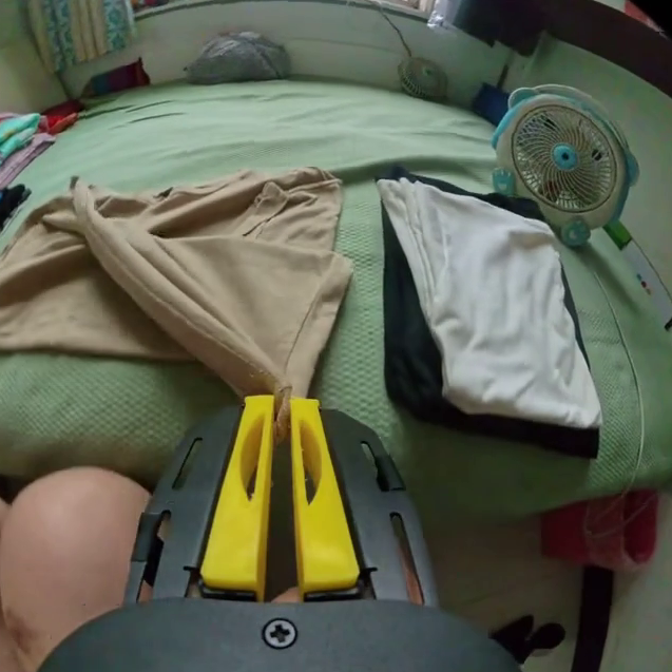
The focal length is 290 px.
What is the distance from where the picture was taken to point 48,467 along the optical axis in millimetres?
172

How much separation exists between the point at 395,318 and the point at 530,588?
0.910m

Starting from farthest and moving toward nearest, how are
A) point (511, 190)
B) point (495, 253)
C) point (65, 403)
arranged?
1. point (511, 190)
2. point (495, 253)
3. point (65, 403)

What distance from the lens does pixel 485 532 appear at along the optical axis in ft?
2.012

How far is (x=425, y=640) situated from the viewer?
33 mm

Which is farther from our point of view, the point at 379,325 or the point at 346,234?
the point at 346,234

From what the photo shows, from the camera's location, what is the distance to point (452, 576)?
0.538 metres

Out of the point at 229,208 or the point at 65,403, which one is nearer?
the point at 65,403

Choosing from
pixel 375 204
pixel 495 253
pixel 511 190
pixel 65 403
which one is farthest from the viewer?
pixel 511 190

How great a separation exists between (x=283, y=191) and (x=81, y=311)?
28.3cm

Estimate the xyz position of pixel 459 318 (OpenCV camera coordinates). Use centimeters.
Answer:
(10.8, -1.9, 25.3)

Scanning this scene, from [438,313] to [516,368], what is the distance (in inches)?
3.65

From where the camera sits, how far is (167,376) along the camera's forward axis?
0.221 metres

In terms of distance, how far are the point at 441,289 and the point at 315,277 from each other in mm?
119

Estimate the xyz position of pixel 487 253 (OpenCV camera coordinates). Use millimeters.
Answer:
(179, -103, 328)

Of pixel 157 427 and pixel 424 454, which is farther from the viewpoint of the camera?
pixel 424 454

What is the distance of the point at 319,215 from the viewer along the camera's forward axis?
35.6 centimetres

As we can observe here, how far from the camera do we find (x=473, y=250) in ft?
1.073

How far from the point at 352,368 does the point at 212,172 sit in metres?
0.399

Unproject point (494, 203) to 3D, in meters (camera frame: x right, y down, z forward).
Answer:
(0.245, -0.214, 0.415)

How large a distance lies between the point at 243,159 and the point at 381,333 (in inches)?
15.56

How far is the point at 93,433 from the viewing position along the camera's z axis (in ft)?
0.619

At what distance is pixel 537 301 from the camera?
322mm
